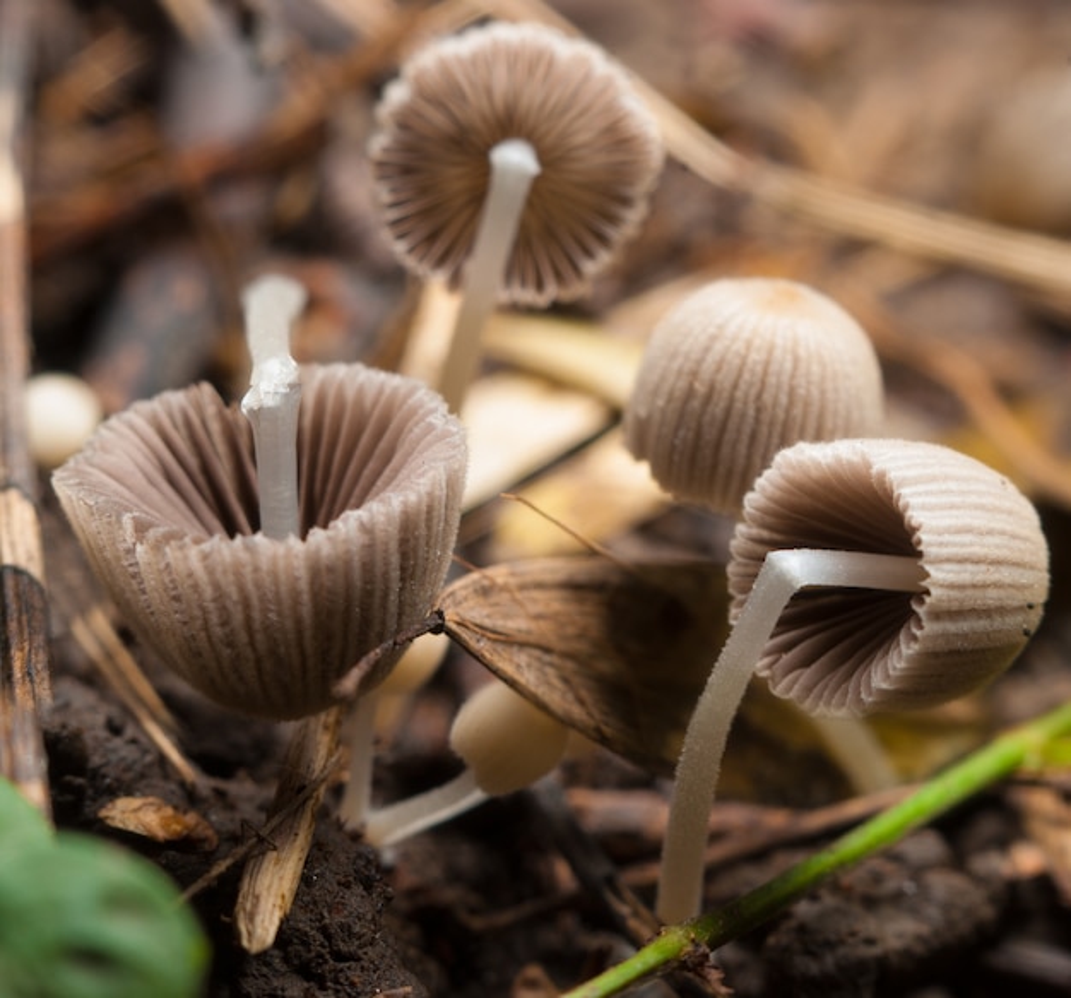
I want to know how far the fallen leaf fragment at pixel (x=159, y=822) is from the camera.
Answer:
Approximately 75 millimetres.
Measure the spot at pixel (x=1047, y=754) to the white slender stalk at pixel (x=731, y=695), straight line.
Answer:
That's roughly 21 millimetres.
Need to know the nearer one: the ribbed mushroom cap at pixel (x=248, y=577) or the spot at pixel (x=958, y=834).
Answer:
the ribbed mushroom cap at pixel (x=248, y=577)
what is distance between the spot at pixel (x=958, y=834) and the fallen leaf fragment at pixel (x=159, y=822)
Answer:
My estimate is 39 millimetres.
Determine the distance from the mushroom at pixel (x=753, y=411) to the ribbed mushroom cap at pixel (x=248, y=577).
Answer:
Estimated: 25 millimetres.
